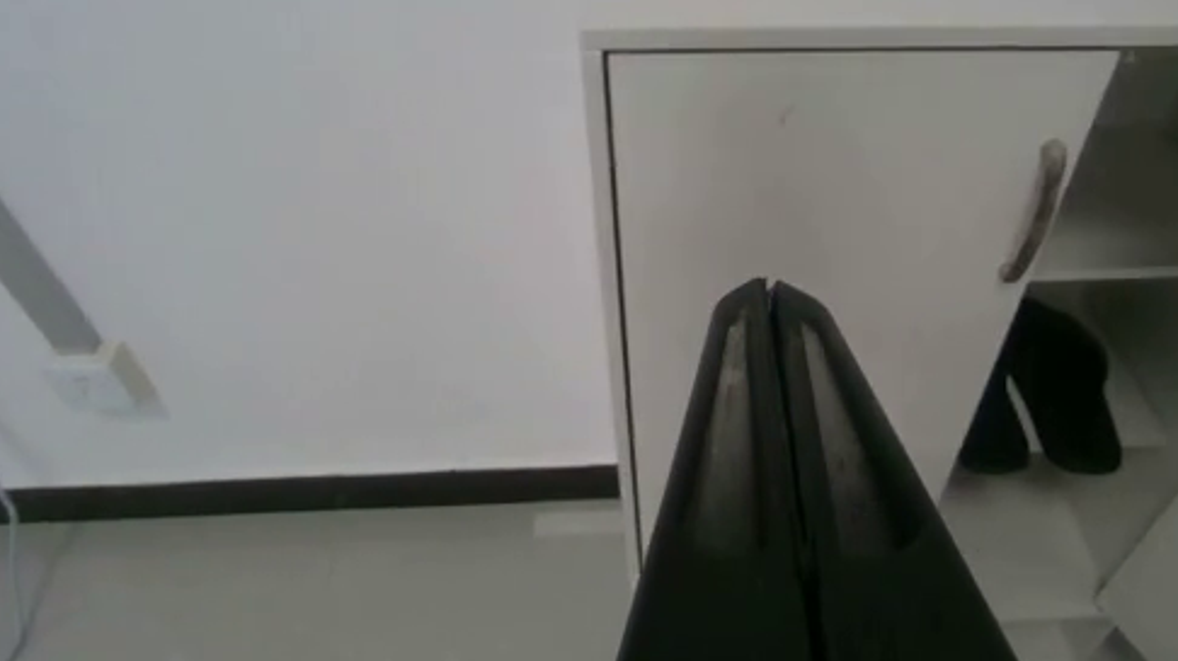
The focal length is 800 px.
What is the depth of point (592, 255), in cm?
86.6
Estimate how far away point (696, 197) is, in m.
0.44
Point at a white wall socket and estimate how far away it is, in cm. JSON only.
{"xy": [103, 383], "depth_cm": 91.8}
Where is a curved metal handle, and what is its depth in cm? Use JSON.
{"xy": [1055, 153], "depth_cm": 44.2}
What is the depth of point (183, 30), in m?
0.67
